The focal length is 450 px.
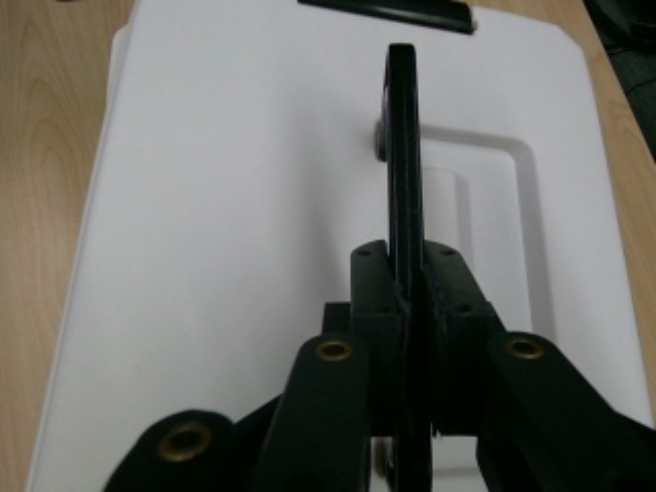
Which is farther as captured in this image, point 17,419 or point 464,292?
point 17,419

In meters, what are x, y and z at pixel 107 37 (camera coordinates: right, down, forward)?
(-0.156, -0.149, 0.331)

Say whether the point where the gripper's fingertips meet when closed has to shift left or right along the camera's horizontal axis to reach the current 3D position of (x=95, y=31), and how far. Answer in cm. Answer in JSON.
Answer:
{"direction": "left", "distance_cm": 18.3}

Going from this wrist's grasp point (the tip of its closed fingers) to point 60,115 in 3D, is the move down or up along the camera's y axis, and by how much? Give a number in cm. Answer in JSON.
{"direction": "up", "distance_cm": 9.3}

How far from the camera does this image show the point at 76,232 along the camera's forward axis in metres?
0.292

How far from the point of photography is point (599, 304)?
0.701 ft

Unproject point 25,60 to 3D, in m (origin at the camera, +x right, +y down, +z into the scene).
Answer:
(-0.203, -0.125, 0.318)

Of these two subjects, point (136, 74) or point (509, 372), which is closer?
point (509, 372)

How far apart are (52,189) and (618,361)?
342 mm

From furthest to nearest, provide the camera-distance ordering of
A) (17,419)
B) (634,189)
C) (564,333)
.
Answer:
(634,189) > (17,419) > (564,333)

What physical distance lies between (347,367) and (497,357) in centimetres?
2.3

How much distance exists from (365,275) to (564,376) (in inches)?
1.64

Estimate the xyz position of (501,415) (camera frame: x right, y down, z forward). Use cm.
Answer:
(2.6, 2.5, 6.4)

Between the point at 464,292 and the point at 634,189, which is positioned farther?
the point at 634,189

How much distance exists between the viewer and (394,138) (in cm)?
10.8

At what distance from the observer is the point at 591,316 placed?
212mm

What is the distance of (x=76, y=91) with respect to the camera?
317mm

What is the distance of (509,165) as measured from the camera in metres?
0.239

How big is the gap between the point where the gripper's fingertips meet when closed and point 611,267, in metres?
0.169

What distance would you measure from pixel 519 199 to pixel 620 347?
90 millimetres

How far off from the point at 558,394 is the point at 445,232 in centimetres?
17.2

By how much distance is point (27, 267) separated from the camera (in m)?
0.282

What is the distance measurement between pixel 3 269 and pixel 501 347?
305 mm

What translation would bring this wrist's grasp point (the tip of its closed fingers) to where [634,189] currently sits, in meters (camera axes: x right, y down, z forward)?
(0.246, -0.055, 0.250)

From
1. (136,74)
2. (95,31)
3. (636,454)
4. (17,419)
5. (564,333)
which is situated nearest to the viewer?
(636,454)

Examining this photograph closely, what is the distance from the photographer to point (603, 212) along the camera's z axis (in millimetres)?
229

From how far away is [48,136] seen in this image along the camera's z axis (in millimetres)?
306
